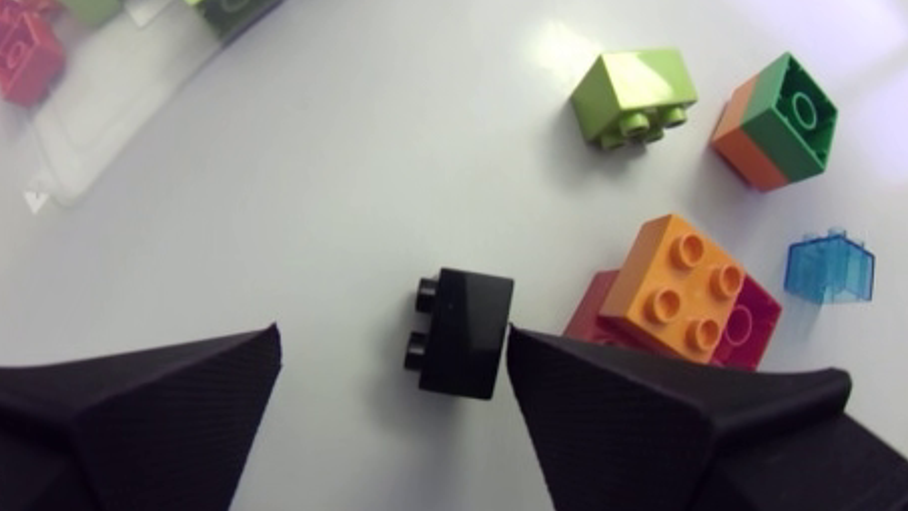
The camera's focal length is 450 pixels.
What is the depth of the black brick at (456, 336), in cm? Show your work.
True size ≈ 3.0 cm
Edges: (446, 393), (468, 270)
Size in pixels = √((468 − 446)² + (393 − 270)²) = 125 px
Distance = focal length × true size / size in pixels = 450 × 3.0 / 125 = 10.8 cm
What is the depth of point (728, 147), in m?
0.135
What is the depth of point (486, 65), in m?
0.153
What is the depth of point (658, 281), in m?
0.101
